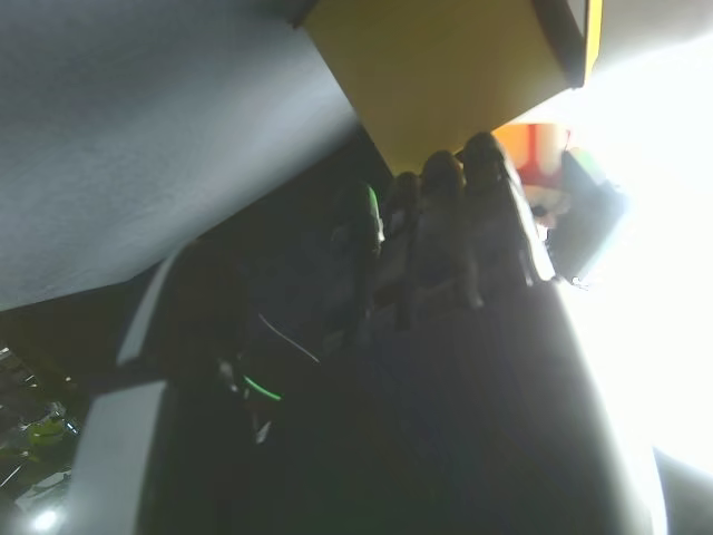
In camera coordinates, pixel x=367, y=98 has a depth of 0.170 meters.
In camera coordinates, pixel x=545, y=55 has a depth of 0.132 meters.
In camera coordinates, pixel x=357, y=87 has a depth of 0.169 meters.
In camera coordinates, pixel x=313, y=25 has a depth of 0.162 meters.
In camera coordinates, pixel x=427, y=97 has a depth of 0.157 meters.
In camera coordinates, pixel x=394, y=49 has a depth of 0.153 meters.
